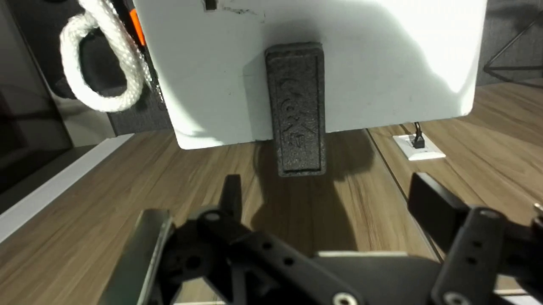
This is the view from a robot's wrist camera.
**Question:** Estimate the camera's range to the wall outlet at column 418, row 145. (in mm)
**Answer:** 792 mm

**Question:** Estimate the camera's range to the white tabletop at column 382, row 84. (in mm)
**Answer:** 293 mm

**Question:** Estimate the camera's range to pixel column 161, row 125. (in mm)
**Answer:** 1320 mm

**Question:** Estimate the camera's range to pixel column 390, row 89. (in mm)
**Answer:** 294 mm

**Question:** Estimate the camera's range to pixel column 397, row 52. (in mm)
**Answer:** 279 mm

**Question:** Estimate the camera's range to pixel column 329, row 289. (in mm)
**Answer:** 74 mm

